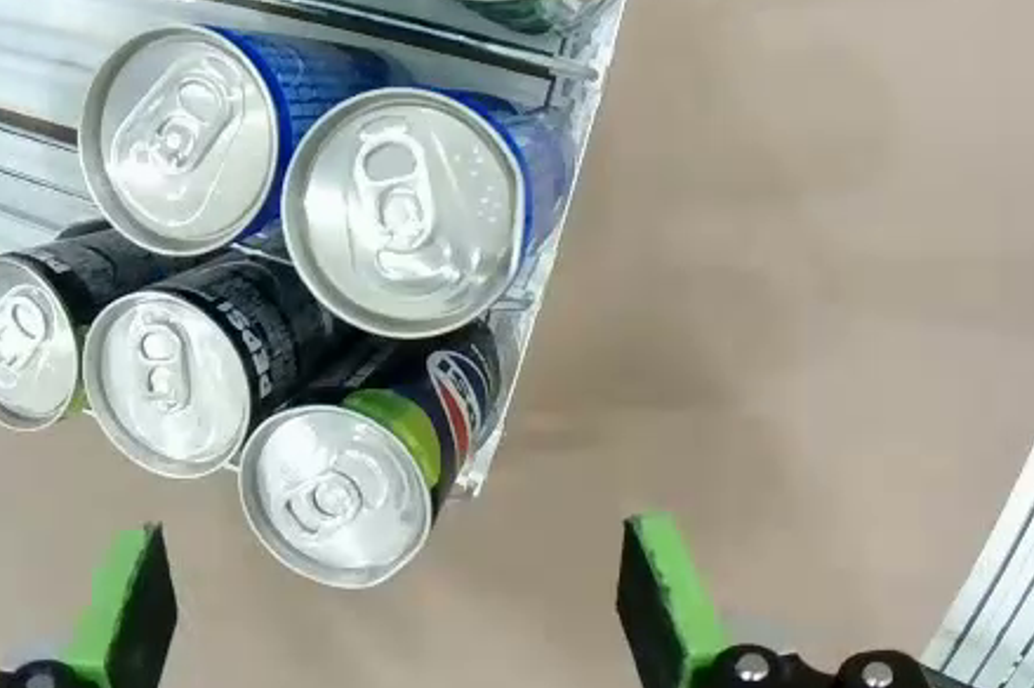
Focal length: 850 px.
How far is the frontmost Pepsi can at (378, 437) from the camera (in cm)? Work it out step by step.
Real span ≈ 4.8 cm
Opposite edges: (324, 374), (440, 511)
Span in the image = √((440 - 324)² + (511 - 374)²) = 180 px
Depth = focal length × real span / span in the image = 850 × 4.8 / 180 = 22.7 cm
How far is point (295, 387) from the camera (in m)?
0.23
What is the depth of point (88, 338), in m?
0.22
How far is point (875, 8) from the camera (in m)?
0.26
